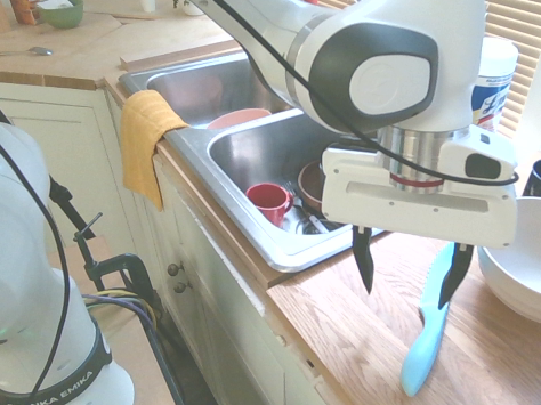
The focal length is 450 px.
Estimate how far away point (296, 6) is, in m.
0.419
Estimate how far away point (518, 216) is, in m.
0.423
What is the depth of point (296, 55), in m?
0.360
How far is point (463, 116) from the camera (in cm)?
40.2
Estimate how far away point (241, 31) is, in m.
0.414
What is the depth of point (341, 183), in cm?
48.0
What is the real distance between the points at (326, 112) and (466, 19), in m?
0.136
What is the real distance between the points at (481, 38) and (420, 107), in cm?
8.1
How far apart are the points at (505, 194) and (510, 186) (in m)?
0.009
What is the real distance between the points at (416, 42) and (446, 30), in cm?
3.9
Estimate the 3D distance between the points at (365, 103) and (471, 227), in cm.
18.9
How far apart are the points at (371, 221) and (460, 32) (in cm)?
20.9
